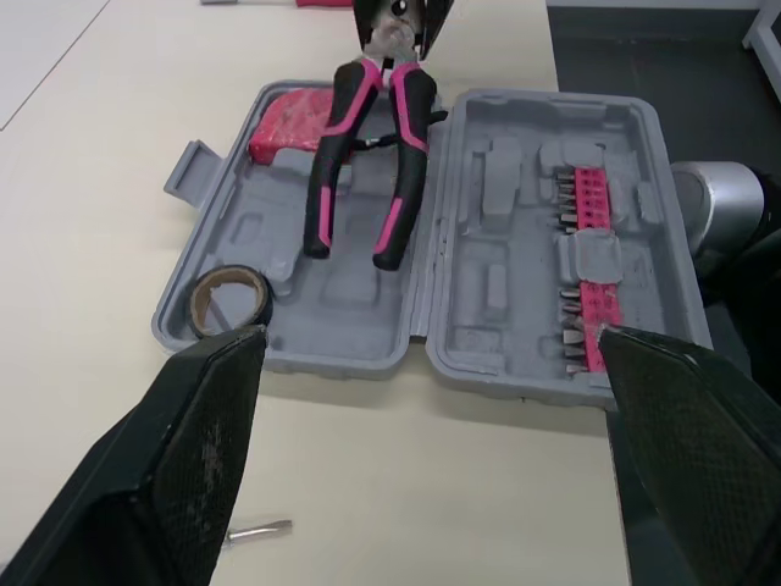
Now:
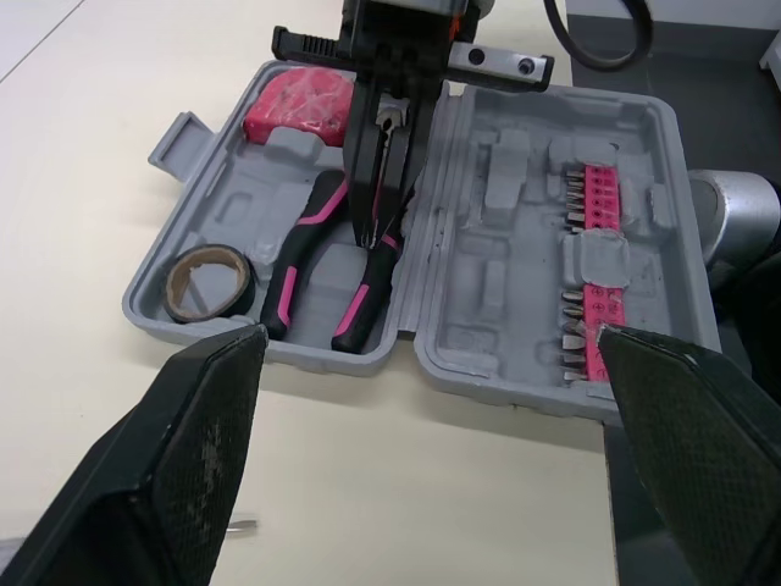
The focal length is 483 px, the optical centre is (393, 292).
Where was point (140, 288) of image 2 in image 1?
[167, 310]
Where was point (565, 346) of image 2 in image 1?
[566, 340]
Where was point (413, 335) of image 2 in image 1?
[424, 339]
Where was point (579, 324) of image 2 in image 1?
[577, 319]
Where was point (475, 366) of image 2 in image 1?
[483, 365]
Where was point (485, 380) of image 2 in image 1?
[493, 377]
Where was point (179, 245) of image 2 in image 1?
[199, 268]
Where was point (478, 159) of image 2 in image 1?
[474, 167]
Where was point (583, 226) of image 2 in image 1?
[576, 226]
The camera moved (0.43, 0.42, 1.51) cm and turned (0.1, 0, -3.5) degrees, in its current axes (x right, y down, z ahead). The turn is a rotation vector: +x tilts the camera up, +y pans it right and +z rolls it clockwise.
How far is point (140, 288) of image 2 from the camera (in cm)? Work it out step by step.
In image 1: (167, 310)
Lens distortion: small
Corrected for the turn = (167, 310) rotated by (-0.1, 0, 3.5) degrees = (166, 297)
Disparity in x = 166 − 140 = 26 px
Pixels from centre = 166 − 393 = -227 px
Depth = (focal length × move right − pixels from centre × move ahead) ÷ disparity = (483 × 0.43 − (-227) × 1.51) ÷ 26 = (207.69 − (-342.77)) ÷ 26 = 550.46 ÷ 26 = 21.2 cm
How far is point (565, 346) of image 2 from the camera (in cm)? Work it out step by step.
In image 1: (566, 340)
Lens distortion: small
Corrected for the turn = (566, 340) rotated by (-0.1, 0, 3.5) degrees = (563, 351)
Disparity in y = 351 − 346 = 5 px, too small to triangulate
Depth ≈ 19.9 cm
